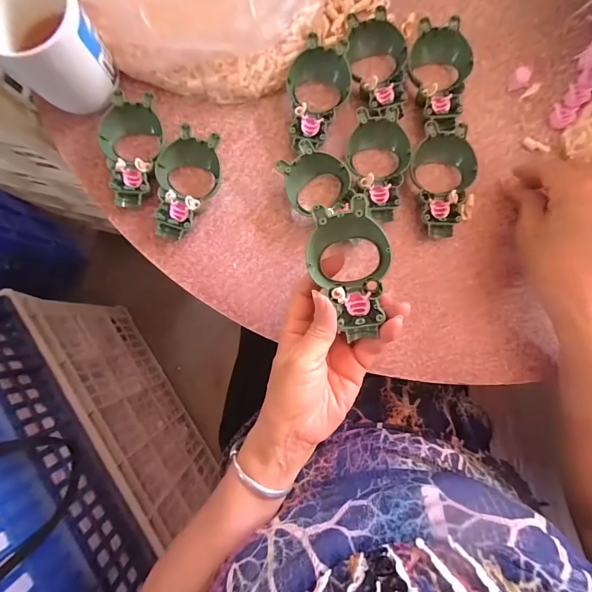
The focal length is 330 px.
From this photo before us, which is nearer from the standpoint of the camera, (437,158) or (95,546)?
(437,158)

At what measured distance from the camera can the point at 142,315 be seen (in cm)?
107.2

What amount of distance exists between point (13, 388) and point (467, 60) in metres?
0.776

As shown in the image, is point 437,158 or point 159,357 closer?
point 437,158

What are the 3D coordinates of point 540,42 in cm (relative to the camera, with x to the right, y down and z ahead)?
(25.7, -26.6, 34.4)

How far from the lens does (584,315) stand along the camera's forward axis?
0.821 ft

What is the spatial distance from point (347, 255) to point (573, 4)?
0.365 metres

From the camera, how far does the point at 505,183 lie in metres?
0.319

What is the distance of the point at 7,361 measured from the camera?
0.561 meters

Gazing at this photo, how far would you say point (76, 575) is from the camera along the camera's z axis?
471 millimetres

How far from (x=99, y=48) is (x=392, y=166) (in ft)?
0.910

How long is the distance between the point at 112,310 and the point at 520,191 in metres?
1.015

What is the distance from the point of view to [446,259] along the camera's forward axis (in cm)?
31.9

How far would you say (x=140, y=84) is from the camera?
0.330 metres

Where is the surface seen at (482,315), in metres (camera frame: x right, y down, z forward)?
(0.180, 0.018, 0.316)

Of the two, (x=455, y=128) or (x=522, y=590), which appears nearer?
(x=522, y=590)

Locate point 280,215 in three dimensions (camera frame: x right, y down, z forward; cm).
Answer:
(-1.5, -8.0, 32.2)

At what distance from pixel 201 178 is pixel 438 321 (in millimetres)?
272

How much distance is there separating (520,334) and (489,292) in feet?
0.156

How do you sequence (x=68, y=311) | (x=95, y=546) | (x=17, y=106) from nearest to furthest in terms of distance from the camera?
(x=17, y=106), (x=95, y=546), (x=68, y=311)

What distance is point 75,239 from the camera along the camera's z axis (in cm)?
114.8

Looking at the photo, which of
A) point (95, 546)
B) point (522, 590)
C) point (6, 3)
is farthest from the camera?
point (95, 546)

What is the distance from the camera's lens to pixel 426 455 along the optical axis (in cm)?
28.2
